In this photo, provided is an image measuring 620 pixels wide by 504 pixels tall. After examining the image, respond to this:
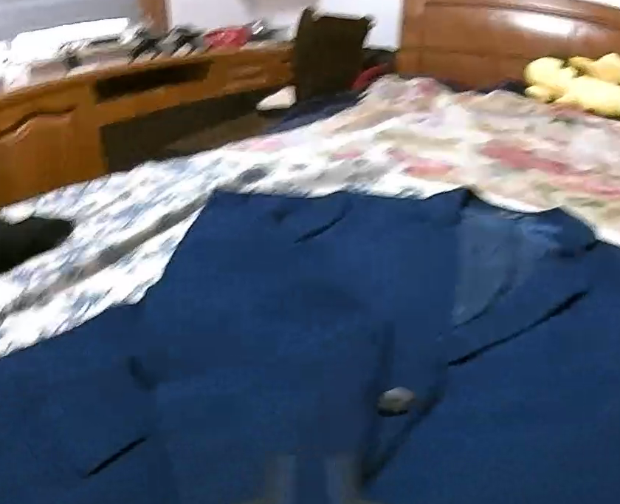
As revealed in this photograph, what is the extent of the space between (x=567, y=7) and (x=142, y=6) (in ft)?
5.07

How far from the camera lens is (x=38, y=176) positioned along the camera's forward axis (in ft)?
3.50

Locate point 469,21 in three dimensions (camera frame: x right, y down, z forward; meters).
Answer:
(0.611, -0.946, 1.641)

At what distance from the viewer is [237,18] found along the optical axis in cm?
188.3

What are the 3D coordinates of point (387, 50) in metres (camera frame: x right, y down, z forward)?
(0.310, -0.845, 1.809)

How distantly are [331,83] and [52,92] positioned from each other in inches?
34.16

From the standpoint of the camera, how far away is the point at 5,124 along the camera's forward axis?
0.96 meters

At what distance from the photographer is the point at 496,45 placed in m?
1.60

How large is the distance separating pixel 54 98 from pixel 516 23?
61.99 inches

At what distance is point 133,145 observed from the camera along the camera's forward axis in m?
1.33

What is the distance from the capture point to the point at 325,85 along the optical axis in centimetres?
148.6

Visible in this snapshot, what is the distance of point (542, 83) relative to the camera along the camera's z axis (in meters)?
1.46

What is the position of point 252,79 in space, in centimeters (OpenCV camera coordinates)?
(-20.8, -65.5, 168.1)

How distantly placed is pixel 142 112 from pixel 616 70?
1.58 m

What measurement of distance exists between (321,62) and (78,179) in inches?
31.65

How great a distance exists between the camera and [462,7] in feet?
5.39

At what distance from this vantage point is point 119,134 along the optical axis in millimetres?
1282
